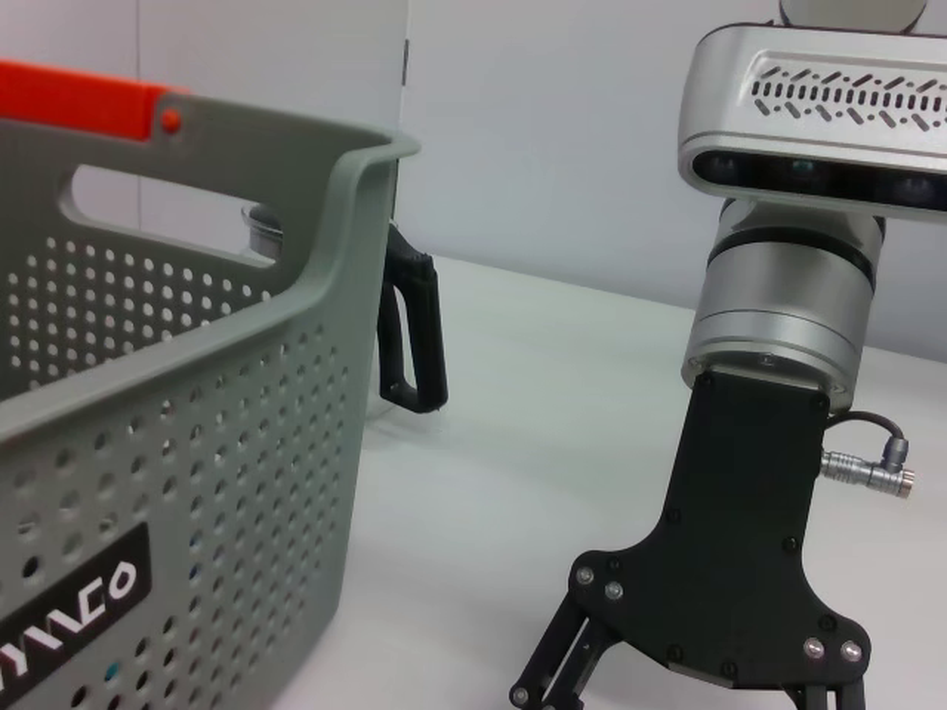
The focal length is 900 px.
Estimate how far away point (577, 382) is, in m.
0.638
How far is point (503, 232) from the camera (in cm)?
90.3
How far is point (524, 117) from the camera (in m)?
0.857
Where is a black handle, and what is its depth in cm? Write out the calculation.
Position in the image: (409, 269)
Opposite edges: (406, 241), (415, 412)
Apparent size = √((415 − 406)² + (412 − 241)²) = 171 px
True size ≈ 9.7 cm
Depth = focal length × true size ÷ apparent size = 900 × 9.7 ÷ 171 = 51.1 cm
